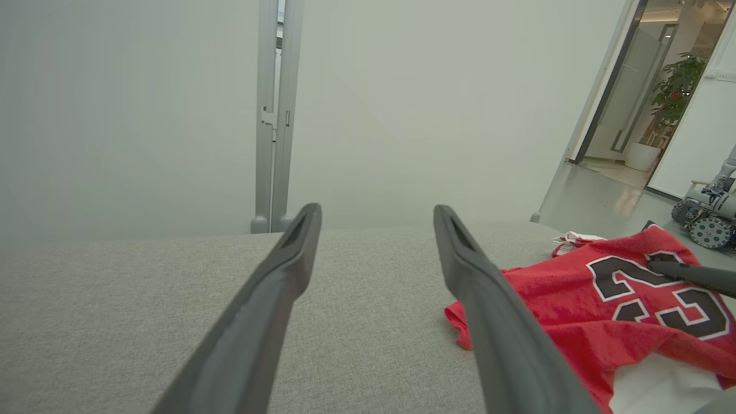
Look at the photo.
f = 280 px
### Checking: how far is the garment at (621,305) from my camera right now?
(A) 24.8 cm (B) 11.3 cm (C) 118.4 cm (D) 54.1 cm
A

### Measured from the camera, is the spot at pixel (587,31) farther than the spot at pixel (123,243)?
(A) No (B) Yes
B

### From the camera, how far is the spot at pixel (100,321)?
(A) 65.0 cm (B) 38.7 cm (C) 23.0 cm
C

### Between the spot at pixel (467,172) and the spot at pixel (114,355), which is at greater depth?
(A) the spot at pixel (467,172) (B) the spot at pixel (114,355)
A

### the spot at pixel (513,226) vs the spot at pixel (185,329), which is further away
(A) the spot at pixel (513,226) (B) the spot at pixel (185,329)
A

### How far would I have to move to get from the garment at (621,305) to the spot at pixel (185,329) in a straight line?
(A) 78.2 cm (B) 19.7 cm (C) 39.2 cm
C

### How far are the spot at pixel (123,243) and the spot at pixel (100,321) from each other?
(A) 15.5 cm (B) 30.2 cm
A

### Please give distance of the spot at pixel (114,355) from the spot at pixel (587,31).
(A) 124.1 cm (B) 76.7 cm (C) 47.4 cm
A

